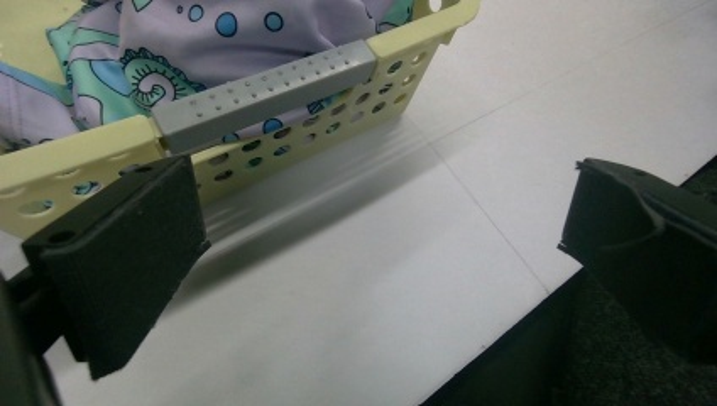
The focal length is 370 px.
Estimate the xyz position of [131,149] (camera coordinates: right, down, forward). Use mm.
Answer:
(-67, -16, 107)

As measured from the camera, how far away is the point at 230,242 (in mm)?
180

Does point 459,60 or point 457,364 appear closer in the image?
point 457,364

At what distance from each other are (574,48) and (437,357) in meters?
0.27

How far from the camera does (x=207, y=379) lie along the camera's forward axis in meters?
0.15

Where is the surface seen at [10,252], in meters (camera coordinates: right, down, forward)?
(-0.155, 0.022, 0.162)

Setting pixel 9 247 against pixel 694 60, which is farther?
pixel 694 60

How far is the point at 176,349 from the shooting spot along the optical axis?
15.6 cm

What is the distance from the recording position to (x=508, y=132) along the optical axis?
9.43 inches

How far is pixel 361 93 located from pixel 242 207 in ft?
0.27

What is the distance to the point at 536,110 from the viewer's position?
0.25m

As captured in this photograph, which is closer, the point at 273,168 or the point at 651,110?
the point at 273,168

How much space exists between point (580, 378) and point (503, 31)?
0.24 m

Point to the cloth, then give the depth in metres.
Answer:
[171,41], 0.132 metres

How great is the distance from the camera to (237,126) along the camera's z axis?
4.79 inches

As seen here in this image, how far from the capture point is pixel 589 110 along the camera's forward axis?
263 millimetres

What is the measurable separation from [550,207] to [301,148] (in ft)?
0.49

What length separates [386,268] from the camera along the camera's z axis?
7.33 inches
